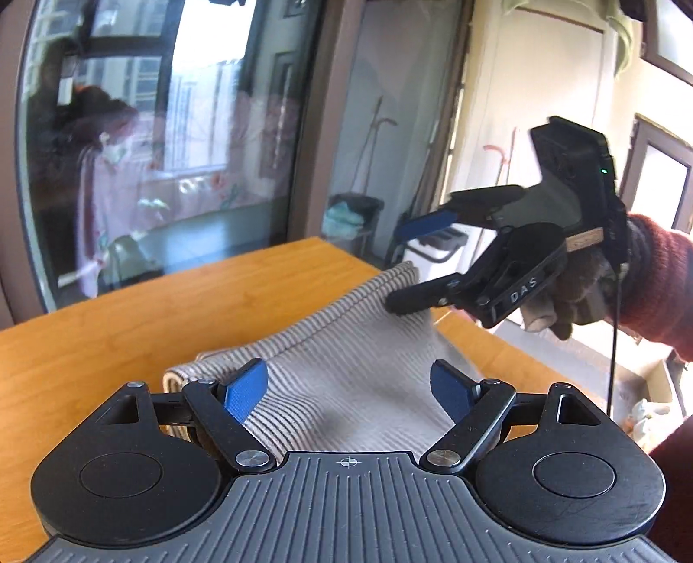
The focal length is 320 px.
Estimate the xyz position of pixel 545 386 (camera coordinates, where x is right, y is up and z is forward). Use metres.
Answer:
(0.220, -0.110, 0.302)

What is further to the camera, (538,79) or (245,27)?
(538,79)

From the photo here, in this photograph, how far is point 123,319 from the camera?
0.873 ft

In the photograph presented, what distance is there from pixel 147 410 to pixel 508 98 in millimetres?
1531

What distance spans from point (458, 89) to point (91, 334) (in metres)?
1.549

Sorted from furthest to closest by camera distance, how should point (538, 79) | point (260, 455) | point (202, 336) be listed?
point (538, 79) → point (202, 336) → point (260, 455)

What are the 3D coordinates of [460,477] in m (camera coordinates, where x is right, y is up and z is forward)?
(0.022, -0.037, 0.052)

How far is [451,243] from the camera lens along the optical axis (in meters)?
1.110

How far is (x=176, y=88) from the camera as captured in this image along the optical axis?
48.6cm

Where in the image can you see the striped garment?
(346, 368)

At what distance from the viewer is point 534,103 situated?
1.044 metres

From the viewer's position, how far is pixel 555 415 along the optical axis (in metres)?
0.069

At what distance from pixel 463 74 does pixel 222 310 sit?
57.73 inches

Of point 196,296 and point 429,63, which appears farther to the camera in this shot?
point 429,63

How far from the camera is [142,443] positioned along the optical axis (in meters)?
0.057

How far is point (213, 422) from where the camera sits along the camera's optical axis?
0.236 feet

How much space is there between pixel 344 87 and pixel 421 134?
79.8 centimetres

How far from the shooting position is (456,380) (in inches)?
4.41
